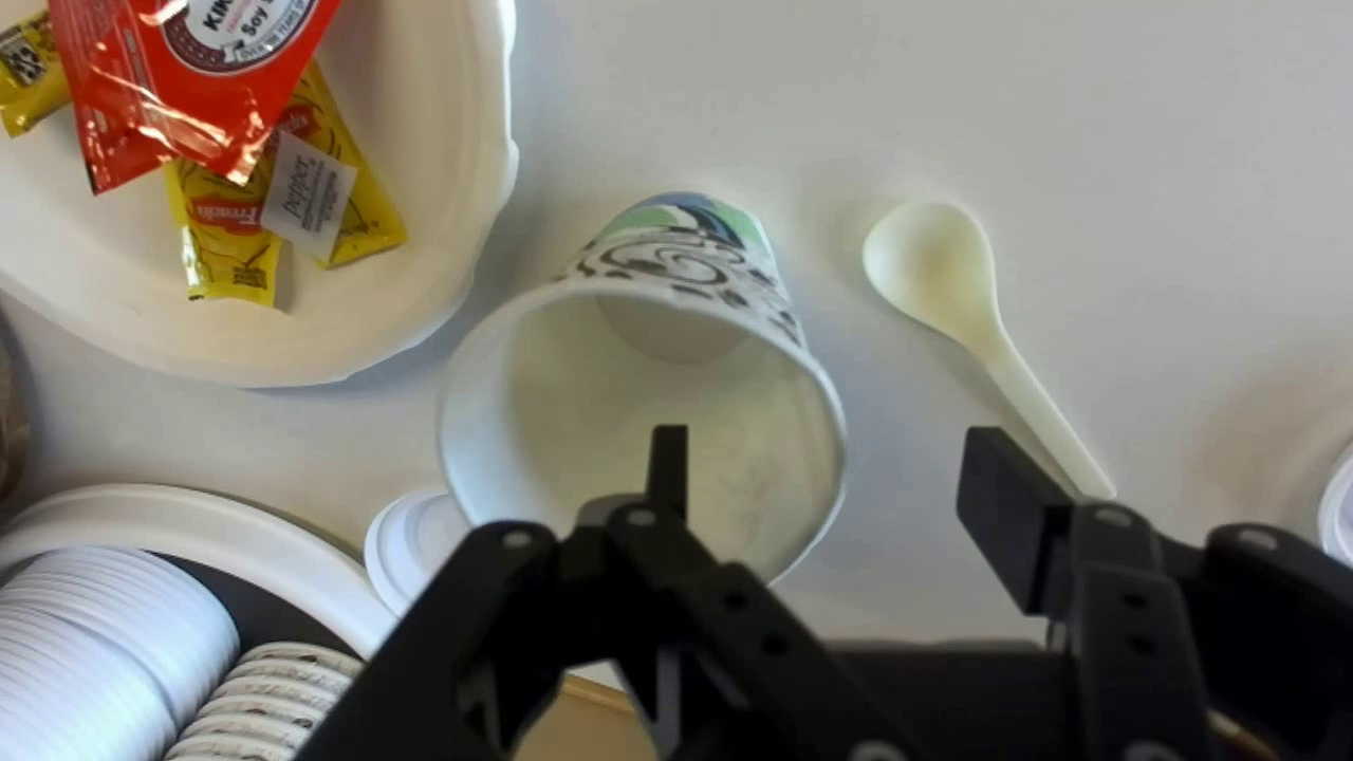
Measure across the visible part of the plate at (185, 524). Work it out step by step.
Real size ≈ 15.2 cm
Opposite edges: (21, 513), (377, 597)
Size in pixels = √((377 - 21)² + (597 - 513)²) = 366 px
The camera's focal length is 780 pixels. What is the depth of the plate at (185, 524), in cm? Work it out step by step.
Distance from the camera = focal length · real size / size in pixels = 780 · 15.2 / 366 = 32.4 cm
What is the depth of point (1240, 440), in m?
0.273
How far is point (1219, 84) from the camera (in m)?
0.217
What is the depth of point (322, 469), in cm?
32.2
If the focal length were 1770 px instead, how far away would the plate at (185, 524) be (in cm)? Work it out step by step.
Distance from the camera = focal length · real size / size in pixels = 1770 · 15.2 / 366 = 73.5 cm
